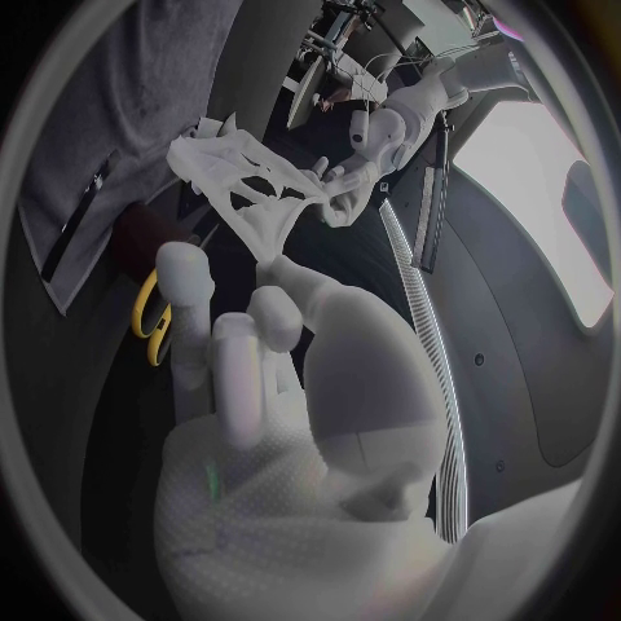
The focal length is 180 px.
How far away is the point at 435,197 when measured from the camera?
546 millimetres

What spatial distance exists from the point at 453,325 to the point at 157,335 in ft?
6.060

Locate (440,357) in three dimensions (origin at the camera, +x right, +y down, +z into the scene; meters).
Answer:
(1.245, 0.354, 1.309)

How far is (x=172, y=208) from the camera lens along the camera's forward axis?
24.7cm

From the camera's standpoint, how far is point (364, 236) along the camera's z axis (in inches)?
73.42

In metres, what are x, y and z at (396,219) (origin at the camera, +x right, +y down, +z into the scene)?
(1.357, -1.090, 2.277)

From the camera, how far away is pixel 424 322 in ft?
5.148

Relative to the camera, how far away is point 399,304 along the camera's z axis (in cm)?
169.2

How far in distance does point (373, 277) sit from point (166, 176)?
1.676 m

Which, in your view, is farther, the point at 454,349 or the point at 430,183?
the point at 454,349

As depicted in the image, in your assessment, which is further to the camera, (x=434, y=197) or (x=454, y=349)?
(x=454, y=349)

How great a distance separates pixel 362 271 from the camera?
1.551 metres

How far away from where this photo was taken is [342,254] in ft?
4.880

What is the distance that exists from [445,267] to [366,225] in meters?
1.025

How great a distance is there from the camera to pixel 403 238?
2.072m

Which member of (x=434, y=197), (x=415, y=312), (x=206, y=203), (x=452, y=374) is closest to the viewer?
(x=206, y=203)

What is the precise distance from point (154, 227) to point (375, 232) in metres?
2.363

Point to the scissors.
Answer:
[146,317]
